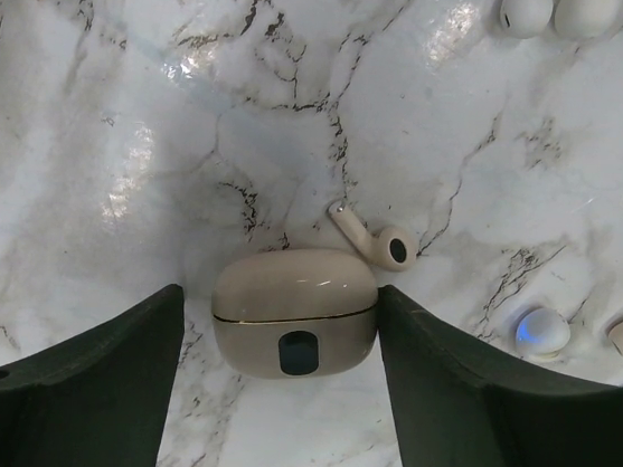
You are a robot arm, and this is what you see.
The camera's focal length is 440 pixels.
* **larger camera distance point (563, 321) or point (50, 63):** point (563, 321)
* **larger camera distance point (276, 314) or point (139, 396):** point (276, 314)
* **larger camera distance point (311, 418) or point (222, 101):** point (311, 418)
* **point (276, 314) to point (139, 396) dist (inches):** 1.7
* **estimated 3D distance, point (50, 63) to point (563, 321) (inches):** 7.2
* **point (55, 315) camera depth (inches):** 5.9
* **dist point (55, 315) to point (311, 418) (inches):** 4.2
